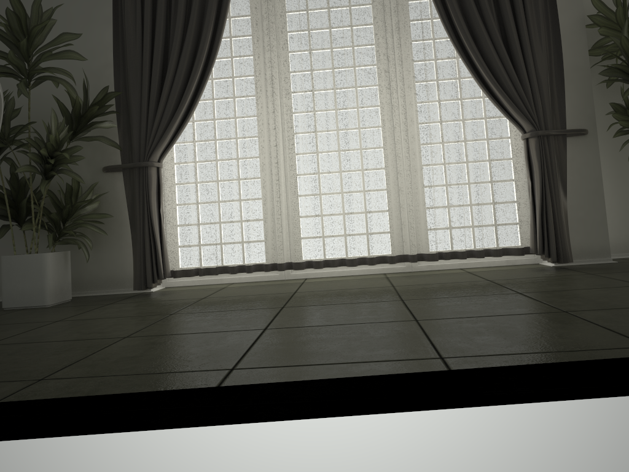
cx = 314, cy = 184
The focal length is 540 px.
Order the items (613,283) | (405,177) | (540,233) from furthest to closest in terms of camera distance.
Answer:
(405,177), (540,233), (613,283)

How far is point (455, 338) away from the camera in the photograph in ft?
5.94

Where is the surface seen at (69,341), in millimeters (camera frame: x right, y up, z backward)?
(-1020, -651, -2255)

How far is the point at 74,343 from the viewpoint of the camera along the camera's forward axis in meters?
2.19

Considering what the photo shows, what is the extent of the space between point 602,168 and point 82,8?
4.30 meters

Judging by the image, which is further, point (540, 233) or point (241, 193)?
point (241, 193)

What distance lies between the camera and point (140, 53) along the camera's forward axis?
4.00 m

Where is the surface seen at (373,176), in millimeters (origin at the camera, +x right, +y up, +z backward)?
(442, 64, -4045)

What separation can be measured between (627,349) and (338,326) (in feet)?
3.34

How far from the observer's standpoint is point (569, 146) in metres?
3.98

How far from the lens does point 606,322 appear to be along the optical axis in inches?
74.2

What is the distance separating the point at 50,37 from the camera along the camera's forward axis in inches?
170

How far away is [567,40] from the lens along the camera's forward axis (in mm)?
4042

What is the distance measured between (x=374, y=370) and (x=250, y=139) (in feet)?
9.35

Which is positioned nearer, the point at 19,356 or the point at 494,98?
the point at 19,356

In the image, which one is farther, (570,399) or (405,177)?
(405,177)

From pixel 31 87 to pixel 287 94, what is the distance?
174 cm

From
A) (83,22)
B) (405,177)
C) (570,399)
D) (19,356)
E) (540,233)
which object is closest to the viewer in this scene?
(570,399)

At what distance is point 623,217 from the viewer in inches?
166

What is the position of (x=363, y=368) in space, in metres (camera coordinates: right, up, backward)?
(0.14, -0.51, -1.51)

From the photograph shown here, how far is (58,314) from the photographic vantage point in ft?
10.3

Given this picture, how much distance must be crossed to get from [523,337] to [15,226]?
3895 mm

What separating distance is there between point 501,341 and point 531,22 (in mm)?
2825
